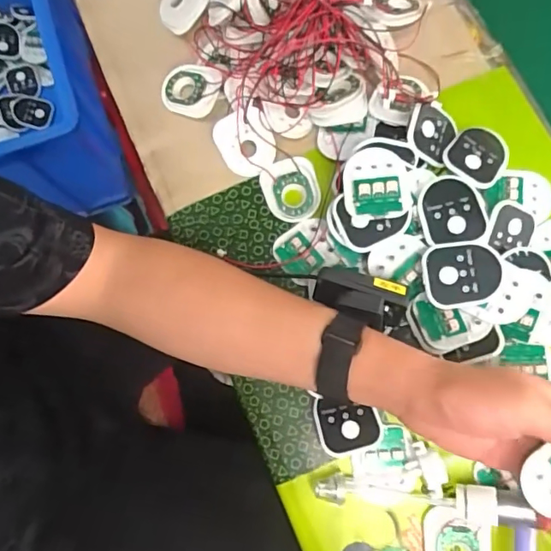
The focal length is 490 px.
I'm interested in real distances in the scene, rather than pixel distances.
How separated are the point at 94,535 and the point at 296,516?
235 millimetres

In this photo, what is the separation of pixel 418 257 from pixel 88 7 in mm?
420

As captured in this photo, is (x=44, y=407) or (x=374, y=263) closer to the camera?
(x=374, y=263)

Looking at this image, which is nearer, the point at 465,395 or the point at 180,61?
the point at 465,395

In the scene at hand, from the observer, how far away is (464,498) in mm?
362

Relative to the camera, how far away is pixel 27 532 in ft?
1.45

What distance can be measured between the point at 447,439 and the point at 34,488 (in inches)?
14.42

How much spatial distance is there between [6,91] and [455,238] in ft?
2.57

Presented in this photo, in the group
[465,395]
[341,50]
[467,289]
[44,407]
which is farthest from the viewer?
[44,407]

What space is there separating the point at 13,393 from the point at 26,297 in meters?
0.16

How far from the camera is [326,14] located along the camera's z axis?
1.281 feet

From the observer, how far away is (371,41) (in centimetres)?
41.4

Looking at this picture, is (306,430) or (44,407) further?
(44,407)

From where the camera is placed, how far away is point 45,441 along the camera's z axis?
1.544 feet

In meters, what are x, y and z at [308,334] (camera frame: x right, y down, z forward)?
(0.023, 0.042, 0.349)

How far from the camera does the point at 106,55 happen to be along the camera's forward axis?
0.49 metres

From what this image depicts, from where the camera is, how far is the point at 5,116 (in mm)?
807

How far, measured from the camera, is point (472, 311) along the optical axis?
0.38 meters

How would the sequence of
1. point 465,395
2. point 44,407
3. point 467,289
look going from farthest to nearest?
point 44,407, point 467,289, point 465,395

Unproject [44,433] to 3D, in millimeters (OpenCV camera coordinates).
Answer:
(-220, 150, 471)

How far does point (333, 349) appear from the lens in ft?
1.12

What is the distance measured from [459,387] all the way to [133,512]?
39.4 centimetres

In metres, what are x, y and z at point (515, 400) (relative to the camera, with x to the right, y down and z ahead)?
(0.139, 0.073, 0.287)
